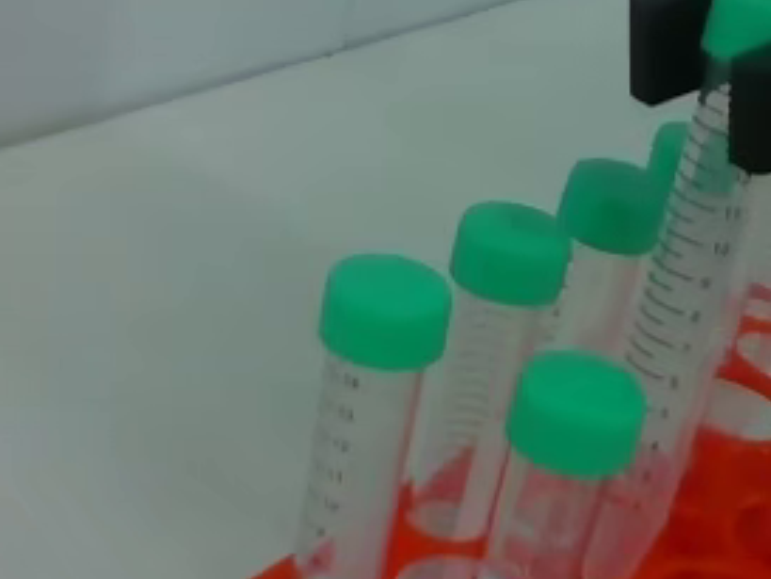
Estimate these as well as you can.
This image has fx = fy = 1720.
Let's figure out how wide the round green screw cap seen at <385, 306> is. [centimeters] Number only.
1.9
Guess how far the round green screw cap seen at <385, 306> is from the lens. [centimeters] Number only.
25.9
